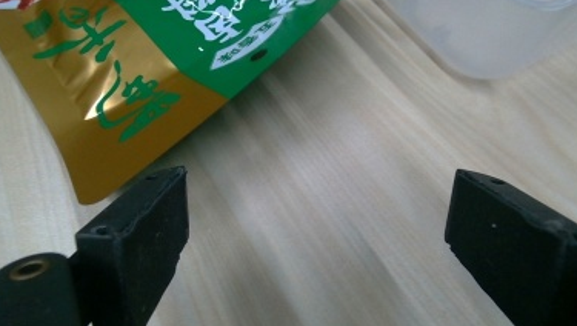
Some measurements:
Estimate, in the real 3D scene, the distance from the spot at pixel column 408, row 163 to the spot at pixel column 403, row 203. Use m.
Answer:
Approx. 0.019 m
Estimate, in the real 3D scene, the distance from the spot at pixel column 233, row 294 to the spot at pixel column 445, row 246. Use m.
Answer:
Approx. 0.083 m
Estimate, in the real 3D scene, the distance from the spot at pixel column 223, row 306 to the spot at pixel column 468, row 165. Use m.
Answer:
Approx. 0.118 m
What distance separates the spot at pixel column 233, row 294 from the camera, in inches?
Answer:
Approx. 4.7 in
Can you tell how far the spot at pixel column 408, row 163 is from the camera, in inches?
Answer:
Approx. 5.8 in
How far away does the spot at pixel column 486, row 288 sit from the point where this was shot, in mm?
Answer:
Approx. 82 mm
